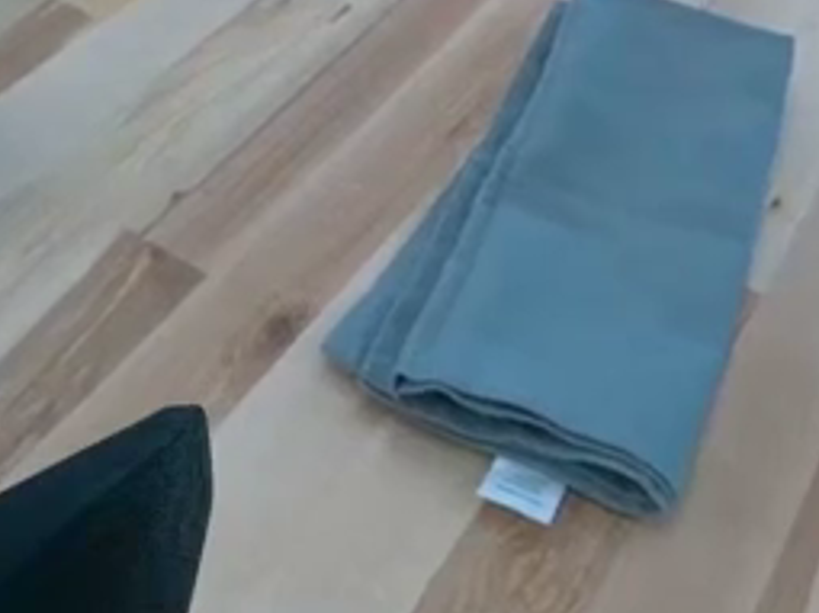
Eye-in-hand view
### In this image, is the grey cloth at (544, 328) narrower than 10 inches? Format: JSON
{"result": true}

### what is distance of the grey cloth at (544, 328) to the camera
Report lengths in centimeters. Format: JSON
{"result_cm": 36.0}

